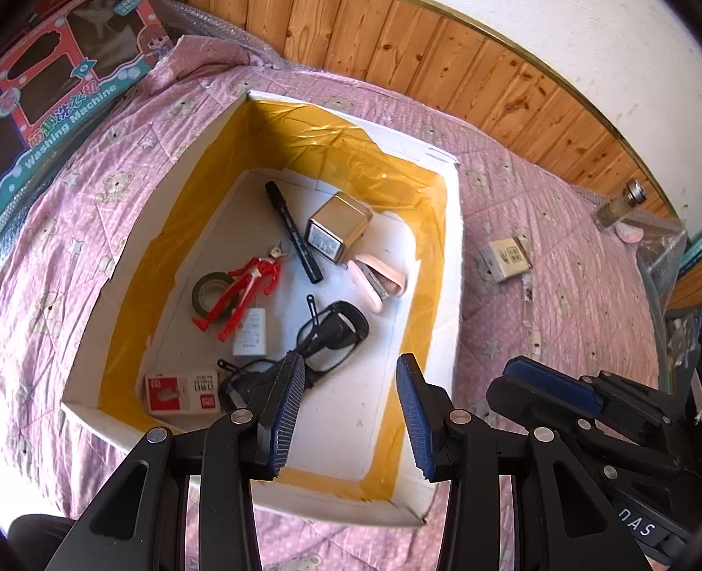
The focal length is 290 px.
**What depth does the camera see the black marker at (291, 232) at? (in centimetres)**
29.6 cm

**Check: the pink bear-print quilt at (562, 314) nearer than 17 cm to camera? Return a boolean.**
false

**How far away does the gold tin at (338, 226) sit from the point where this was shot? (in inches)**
10.8 in

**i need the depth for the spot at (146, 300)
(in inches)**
7.5 in

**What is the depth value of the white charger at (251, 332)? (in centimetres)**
23.8 cm

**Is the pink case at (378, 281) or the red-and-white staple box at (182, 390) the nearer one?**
the red-and-white staple box

